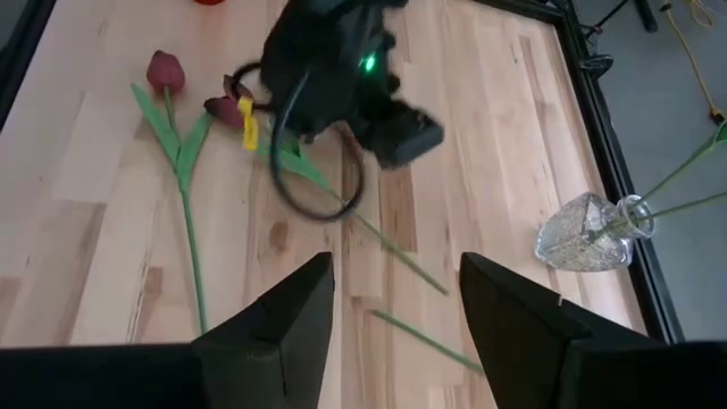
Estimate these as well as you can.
Operator: From the camera's view, does putting your hand on the left side of the long leaf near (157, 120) and pushing move the long leaf toward the vase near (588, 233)?
Robot: yes
Operator: If the photo were rotated 90 degrees clockwise, which would be further right: the long leaf or the vase?
Robot: the long leaf
Operator: To decrease the gap between the vase and the long leaf by moving only the vase, do I sweep it left or right in the image?
Robot: left
Operator: Which has less clearance from the photo's top edge, the vase or the long leaf?
Robot: the long leaf
